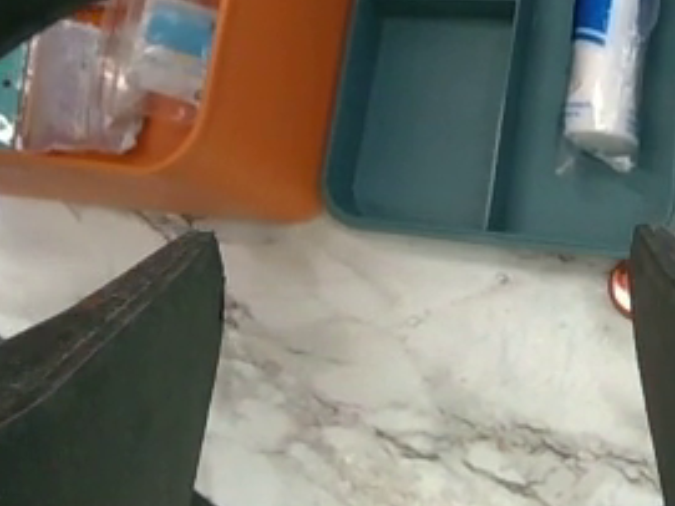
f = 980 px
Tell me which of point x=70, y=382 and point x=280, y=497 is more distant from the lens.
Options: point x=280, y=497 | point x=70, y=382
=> point x=280, y=497
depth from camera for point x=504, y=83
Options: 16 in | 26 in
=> 16 in
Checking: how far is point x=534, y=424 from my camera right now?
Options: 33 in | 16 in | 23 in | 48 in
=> 16 in
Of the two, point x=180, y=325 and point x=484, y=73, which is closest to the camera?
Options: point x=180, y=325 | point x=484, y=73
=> point x=180, y=325
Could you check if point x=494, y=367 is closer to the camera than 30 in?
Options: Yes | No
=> Yes
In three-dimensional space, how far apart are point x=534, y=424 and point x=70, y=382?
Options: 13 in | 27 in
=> 13 in
